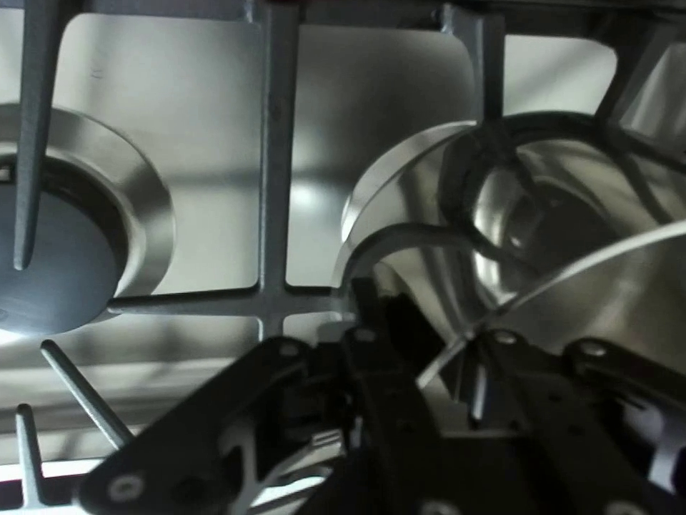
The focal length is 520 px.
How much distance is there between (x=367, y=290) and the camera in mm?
158

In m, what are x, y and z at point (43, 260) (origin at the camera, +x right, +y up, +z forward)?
(-0.145, -0.002, 0.243)

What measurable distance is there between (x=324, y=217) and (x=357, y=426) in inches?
8.71

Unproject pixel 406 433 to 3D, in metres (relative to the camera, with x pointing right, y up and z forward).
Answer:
(0.010, -0.029, 0.088)

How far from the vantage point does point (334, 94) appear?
26.9cm

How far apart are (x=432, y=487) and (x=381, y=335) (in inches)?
2.27

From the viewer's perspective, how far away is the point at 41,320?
26.1 centimetres

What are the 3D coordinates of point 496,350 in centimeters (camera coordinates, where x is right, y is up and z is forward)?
(3.5, -2.2, 12.4)

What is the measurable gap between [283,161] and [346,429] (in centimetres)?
12.0

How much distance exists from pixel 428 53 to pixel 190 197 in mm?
146

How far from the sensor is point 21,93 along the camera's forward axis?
17.4cm

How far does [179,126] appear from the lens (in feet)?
0.862

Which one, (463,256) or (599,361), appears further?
(463,256)

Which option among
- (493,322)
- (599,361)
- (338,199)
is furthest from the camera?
(338,199)

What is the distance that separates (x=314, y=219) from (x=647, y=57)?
177 millimetres

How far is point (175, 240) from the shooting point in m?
0.295

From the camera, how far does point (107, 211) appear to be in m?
0.256

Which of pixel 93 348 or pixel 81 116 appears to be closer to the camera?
pixel 81 116

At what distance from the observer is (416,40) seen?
0.852 ft

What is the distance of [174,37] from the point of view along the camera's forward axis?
0.781 feet

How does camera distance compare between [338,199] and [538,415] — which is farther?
[338,199]

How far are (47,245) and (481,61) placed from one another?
8.17 inches

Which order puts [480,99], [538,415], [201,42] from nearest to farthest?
[538,415]
[480,99]
[201,42]
